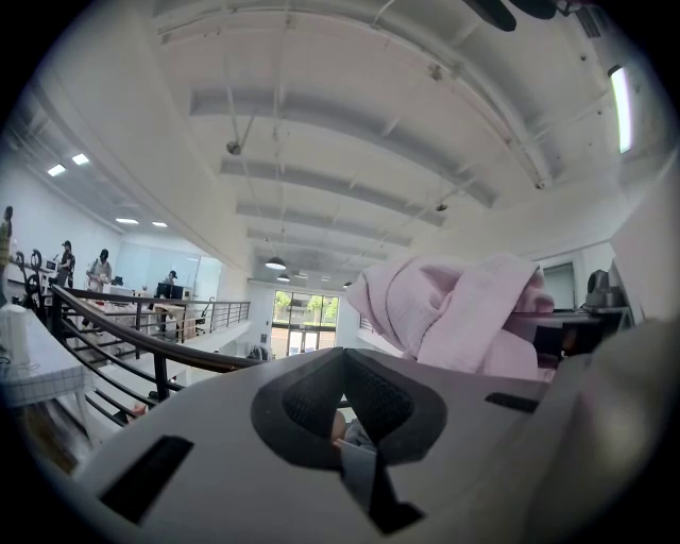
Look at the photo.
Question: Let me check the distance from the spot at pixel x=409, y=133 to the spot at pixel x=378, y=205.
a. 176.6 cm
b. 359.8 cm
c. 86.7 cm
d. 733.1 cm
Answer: a

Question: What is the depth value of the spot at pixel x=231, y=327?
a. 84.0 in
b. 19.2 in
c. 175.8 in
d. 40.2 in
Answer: c

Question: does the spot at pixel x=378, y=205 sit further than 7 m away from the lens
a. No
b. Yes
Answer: a

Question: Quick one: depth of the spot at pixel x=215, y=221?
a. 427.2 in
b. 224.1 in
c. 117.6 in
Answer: c

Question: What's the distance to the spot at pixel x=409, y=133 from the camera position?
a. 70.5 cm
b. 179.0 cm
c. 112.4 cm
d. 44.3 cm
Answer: b

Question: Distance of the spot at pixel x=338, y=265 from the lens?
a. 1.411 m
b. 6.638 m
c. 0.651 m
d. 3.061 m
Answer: b

